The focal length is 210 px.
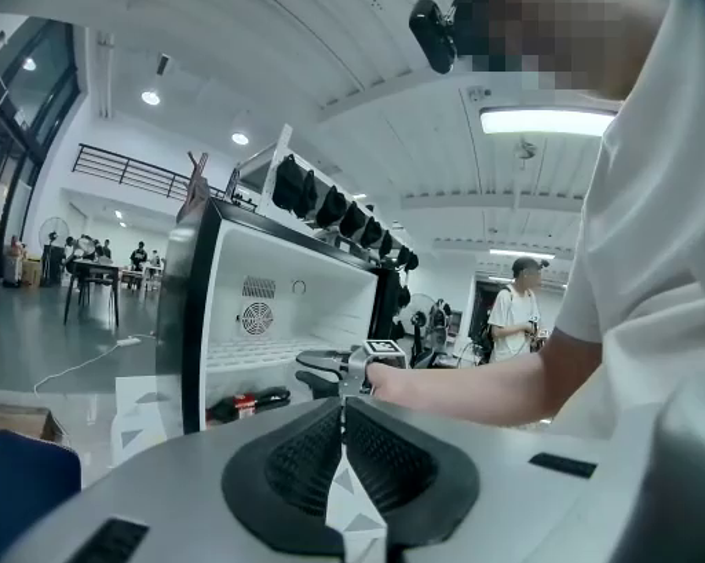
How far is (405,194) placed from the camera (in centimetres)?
318.2

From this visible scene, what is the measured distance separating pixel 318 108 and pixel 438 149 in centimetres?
129.7

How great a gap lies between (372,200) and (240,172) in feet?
7.834

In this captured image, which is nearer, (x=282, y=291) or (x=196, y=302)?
(x=196, y=302)

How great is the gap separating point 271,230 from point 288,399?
46.4 cm

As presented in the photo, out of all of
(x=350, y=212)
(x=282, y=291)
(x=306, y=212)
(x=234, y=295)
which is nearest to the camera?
(x=234, y=295)

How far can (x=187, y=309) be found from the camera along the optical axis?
0.189 metres

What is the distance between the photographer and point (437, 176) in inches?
99.20

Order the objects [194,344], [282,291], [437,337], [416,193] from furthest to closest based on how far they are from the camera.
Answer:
[437,337]
[416,193]
[282,291]
[194,344]

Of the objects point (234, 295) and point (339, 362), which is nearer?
point (339, 362)

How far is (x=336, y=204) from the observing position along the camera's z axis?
120.9cm

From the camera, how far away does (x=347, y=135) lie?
2.061m

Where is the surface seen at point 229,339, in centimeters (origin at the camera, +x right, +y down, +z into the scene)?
(-27.8, 12.8, 41.4)

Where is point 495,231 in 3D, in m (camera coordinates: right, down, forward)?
(2.647, -0.961, 3.472)

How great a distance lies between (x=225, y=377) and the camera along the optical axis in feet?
1.341

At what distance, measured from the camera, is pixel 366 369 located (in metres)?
0.302

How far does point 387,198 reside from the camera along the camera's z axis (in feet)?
10.957

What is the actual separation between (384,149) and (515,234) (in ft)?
9.585

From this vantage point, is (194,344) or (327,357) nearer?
(194,344)

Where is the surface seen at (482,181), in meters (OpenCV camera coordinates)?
(1.652, -1.302, 2.327)

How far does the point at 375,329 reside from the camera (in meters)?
0.501

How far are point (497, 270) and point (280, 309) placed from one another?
202.30 inches

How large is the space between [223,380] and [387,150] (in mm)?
2630
